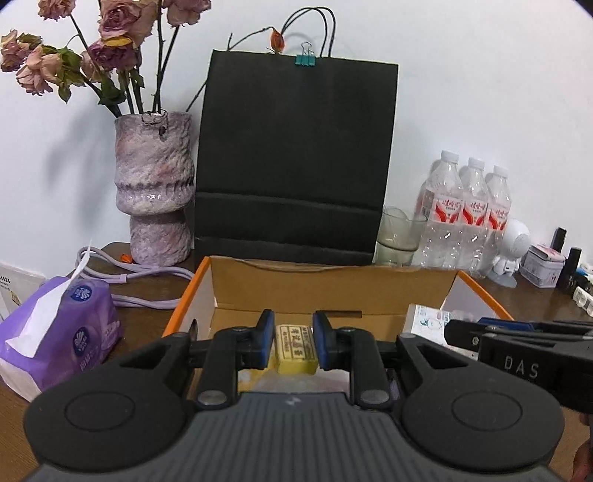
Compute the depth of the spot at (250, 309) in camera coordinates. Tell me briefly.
Relative to the camera, the spot at (250, 309) sits at a depth of 33.0cm.
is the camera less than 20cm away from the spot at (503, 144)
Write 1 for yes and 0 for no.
0
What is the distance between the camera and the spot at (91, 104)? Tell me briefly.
The z-distance from the camera to the spot at (91, 104) is 39.4cm.
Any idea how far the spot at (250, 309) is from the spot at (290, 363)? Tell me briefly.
Going straight from the spot at (250, 309) to the spot at (290, 363) covers 21.6cm.
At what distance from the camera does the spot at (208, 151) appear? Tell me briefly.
From the lens, the spot at (208, 151) is about 33.1cm away.
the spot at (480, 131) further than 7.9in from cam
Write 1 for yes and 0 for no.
1
